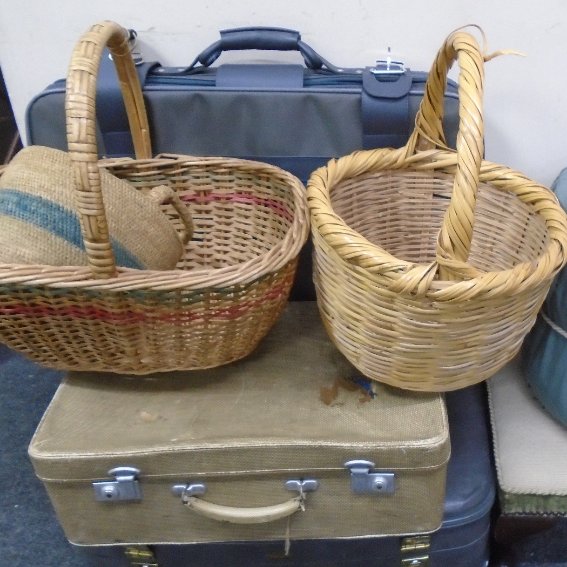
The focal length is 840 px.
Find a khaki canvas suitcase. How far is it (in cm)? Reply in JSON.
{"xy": [245, 448], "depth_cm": 92.6}
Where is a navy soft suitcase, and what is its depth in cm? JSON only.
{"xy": [256, 109], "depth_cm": 107.2}
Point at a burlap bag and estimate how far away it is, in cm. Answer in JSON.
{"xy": [57, 221], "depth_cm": 92.6}
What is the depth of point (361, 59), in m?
1.133
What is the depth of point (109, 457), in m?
0.923
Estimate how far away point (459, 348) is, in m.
0.907
